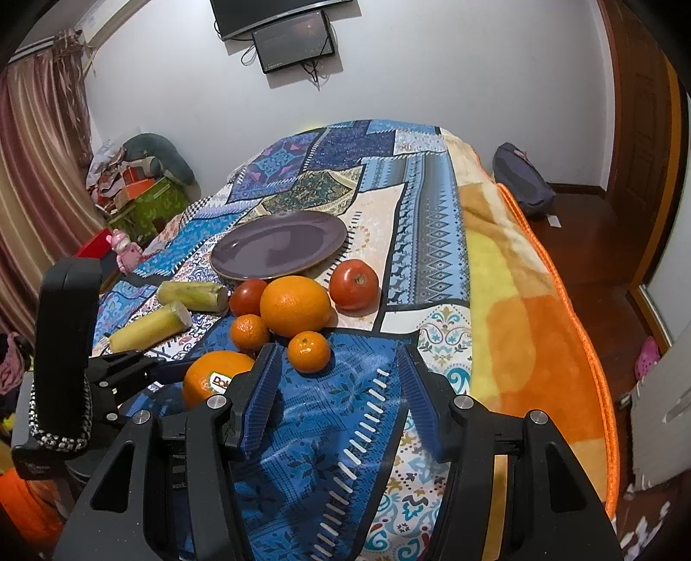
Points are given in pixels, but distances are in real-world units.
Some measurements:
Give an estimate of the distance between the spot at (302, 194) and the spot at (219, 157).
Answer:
roughly 133.5 centimeters
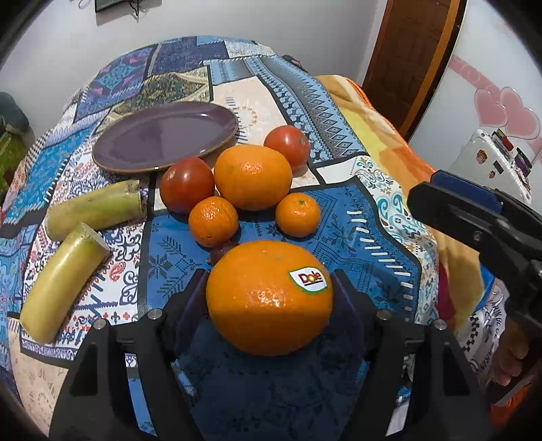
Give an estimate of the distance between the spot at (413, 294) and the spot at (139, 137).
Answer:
roughly 34.4 centimeters
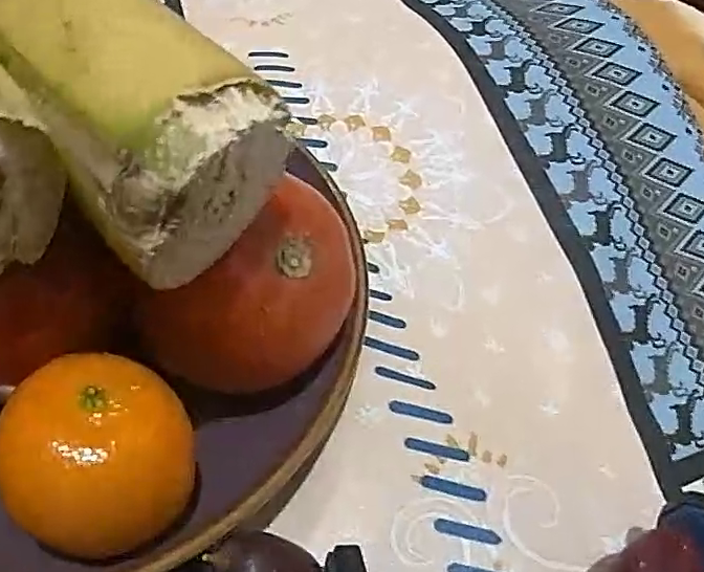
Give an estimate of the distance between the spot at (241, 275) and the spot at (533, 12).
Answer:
roughly 20.0 centimeters
